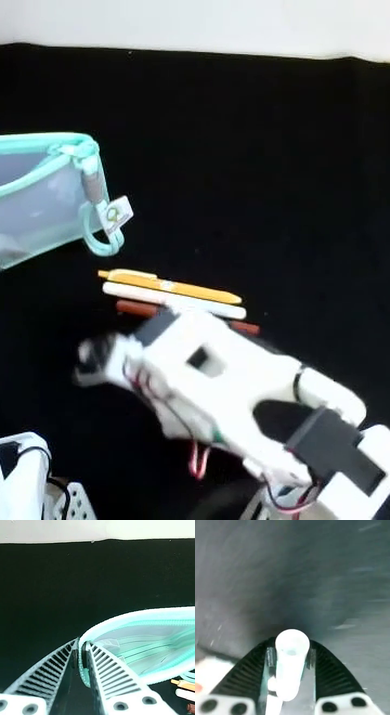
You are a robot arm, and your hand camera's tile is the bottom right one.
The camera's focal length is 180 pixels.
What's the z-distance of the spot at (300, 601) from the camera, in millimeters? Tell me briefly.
The depth of the spot at (300, 601) is 106 millimeters.
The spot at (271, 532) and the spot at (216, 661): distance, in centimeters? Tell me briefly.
The straight-line distance between the spot at (271, 532) and the spot at (216, 661) is 13.6 centimeters.
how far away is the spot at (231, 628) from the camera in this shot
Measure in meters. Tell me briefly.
The distance from the camera to the spot at (231, 628) is 0.139 meters.
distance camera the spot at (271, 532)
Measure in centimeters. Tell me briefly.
In camera coordinates, the spot at (271, 532) has a depth of 8.3 centimeters.
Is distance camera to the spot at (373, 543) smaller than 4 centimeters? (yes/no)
No
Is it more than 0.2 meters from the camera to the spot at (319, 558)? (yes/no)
No
